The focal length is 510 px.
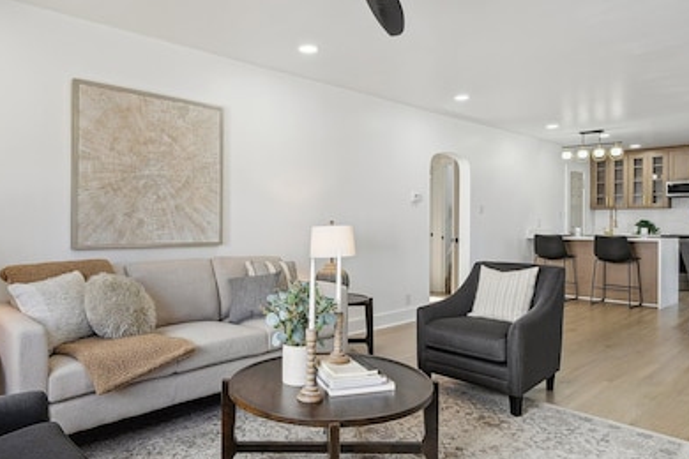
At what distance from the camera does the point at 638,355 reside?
4.48m

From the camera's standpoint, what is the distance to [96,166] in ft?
10.5

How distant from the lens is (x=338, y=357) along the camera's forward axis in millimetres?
2313

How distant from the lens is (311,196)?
4.65 m

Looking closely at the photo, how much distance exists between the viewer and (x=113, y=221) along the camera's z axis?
10.9 ft

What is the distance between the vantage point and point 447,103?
557 cm

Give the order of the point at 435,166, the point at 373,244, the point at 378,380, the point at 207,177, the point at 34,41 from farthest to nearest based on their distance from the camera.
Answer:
the point at 435,166, the point at 373,244, the point at 207,177, the point at 34,41, the point at 378,380

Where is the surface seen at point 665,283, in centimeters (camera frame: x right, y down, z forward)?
(419, 69, 694)

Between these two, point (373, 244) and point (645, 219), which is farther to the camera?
point (645, 219)

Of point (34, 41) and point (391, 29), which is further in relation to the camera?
point (34, 41)

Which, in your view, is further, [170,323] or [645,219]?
[645,219]

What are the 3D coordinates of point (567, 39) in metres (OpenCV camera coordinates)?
(1.56, -1.34, 3.60)

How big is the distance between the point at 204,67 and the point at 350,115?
1669 millimetres

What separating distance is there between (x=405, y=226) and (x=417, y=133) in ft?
3.61

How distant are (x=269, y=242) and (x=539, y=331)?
2.20 meters

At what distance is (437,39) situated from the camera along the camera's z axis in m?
3.59

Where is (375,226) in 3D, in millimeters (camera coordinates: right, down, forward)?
(308, -37, 5288)

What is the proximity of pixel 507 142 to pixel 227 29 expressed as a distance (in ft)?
16.6

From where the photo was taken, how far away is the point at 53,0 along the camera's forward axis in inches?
113

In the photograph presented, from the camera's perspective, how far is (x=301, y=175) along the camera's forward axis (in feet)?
14.9

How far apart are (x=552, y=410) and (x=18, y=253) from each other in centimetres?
335

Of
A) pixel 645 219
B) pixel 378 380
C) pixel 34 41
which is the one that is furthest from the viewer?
pixel 645 219

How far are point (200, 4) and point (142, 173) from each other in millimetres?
1213
